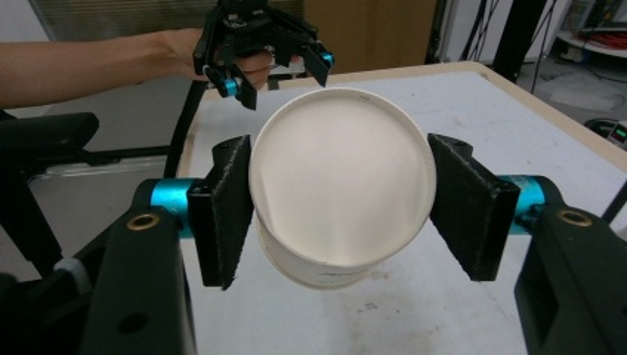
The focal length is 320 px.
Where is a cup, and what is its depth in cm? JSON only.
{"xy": [340, 194], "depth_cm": 9.9}
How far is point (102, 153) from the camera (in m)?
1.310
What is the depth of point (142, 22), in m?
1.674
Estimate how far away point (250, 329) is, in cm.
24.6
